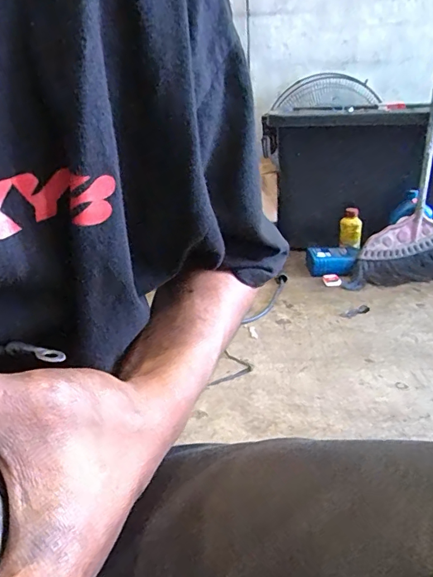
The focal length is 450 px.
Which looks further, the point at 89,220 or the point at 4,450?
the point at 89,220

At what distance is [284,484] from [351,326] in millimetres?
903

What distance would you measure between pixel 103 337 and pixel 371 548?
14.1cm

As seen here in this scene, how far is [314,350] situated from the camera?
0.939m

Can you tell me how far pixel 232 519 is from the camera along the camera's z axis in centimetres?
17.3

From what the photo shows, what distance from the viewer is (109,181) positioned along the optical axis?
0.186m

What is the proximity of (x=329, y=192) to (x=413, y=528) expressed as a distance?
1565mm

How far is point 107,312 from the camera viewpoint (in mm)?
208

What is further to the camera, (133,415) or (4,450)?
(133,415)

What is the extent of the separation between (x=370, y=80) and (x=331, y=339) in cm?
131.5

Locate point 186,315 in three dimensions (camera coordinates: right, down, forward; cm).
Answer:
(-1.8, 1.6, 26.7)

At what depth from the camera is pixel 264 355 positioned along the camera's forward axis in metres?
0.920

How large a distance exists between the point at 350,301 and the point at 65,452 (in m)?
1.073

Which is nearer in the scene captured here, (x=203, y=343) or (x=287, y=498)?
(x=287, y=498)

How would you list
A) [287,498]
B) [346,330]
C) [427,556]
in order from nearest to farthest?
[427,556] → [287,498] → [346,330]

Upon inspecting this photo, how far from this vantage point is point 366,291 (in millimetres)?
1194

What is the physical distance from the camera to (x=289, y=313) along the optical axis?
110.1 cm

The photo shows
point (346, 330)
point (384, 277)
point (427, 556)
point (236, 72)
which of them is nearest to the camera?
point (427, 556)

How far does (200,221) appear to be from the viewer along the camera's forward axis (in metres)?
0.229

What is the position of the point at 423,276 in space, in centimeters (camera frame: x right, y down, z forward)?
(57.2, -3.3, 121.2)

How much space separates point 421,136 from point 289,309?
2.209ft

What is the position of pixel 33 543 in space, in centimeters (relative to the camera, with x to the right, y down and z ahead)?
(-5.3, 7.4, 13.1)

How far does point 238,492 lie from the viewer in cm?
18.4
